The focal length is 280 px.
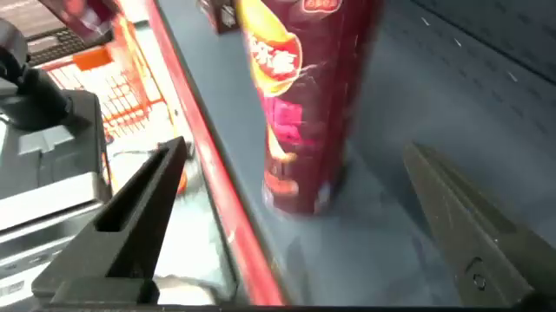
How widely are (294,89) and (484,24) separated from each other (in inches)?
10.35

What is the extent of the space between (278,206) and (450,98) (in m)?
0.25

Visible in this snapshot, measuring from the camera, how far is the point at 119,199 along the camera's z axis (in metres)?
0.09

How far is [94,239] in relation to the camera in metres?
0.07

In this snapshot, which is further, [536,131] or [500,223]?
[536,131]

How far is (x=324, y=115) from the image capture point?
6.72 inches

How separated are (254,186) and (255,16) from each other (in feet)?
0.61

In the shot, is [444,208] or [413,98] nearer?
[444,208]

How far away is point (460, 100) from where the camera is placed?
34.2 centimetres

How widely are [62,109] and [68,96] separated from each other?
36mm

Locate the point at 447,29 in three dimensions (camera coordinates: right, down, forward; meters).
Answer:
(0.196, -0.148, 0.333)

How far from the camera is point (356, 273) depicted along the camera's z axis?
0.787 ft

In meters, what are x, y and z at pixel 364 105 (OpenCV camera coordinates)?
(0.104, -0.063, 0.351)

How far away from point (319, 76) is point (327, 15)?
3.2cm

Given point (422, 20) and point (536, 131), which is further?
point (422, 20)

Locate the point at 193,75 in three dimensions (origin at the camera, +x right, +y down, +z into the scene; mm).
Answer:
(-123, -115, 405)

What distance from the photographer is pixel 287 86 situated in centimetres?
15.7

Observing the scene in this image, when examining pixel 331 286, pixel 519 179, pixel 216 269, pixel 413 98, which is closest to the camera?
pixel 331 286

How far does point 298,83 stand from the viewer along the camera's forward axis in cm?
15.4

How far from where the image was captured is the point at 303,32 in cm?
13.3

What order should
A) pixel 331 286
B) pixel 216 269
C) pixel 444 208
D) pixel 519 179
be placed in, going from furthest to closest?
pixel 216 269, pixel 519 179, pixel 331 286, pixel 444 208

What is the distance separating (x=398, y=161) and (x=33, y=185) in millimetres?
485

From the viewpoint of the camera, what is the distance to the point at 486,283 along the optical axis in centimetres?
7.5
